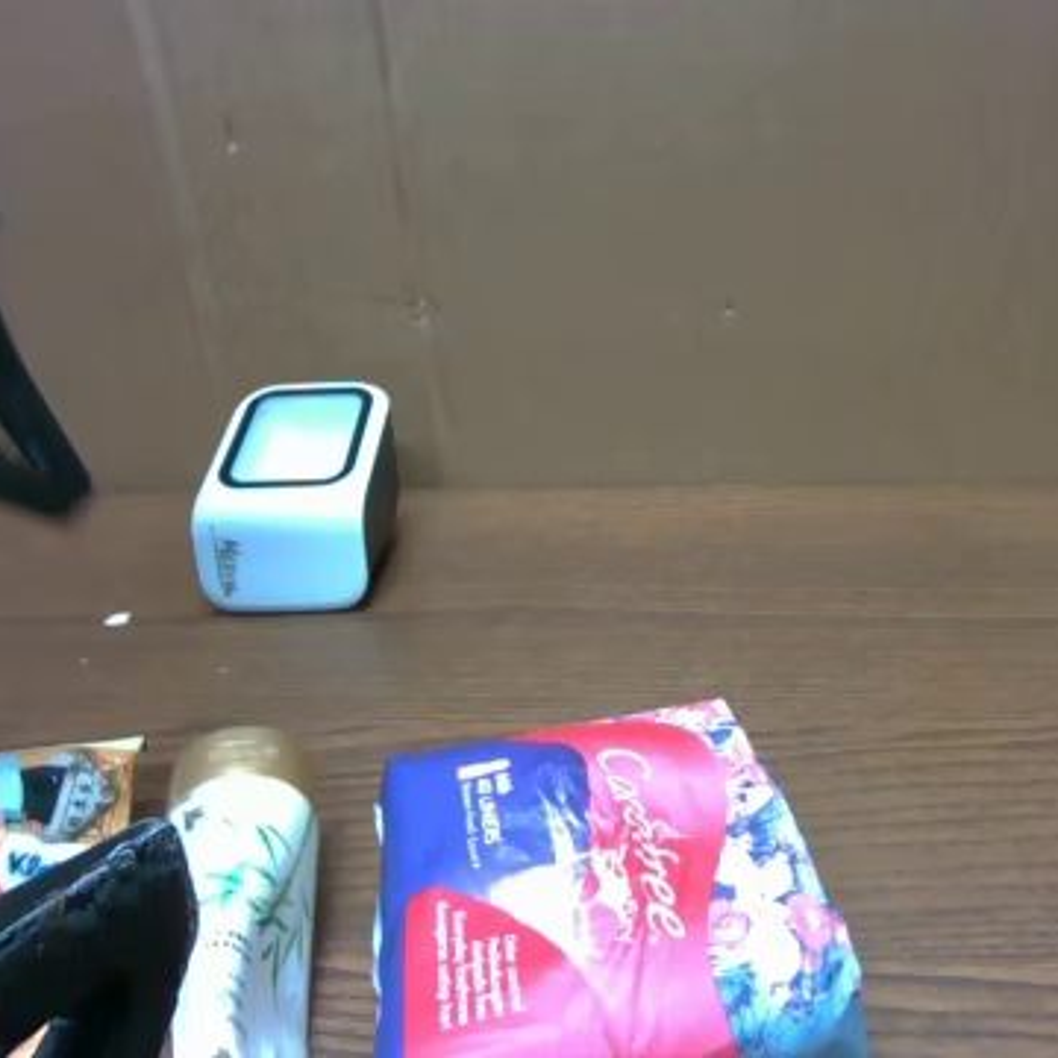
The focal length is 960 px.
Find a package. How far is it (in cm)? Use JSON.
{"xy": [606, 921], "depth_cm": 24.3}
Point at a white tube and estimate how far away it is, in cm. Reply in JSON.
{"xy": [239, 806], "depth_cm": 29.6}
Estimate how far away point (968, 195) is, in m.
0.549
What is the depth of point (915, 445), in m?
0.618
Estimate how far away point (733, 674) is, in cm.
44.2
